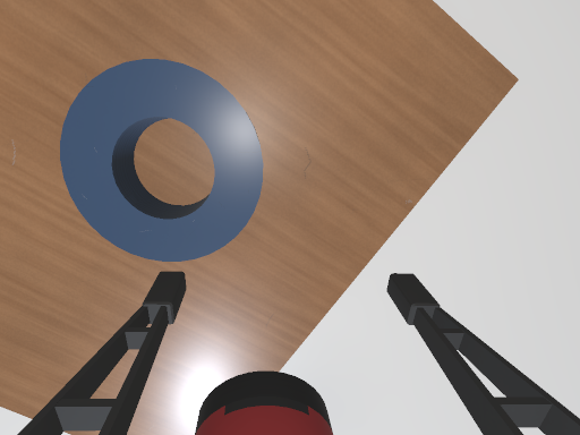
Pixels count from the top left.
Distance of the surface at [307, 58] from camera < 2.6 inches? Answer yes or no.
No

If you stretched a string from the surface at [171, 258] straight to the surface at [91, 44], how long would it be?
3.0 inches

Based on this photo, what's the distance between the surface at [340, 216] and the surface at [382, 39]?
2.5 inches

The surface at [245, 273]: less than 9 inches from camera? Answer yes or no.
Yes

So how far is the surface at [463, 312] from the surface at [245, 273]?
4.0 inches

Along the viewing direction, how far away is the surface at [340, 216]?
5.1 inches

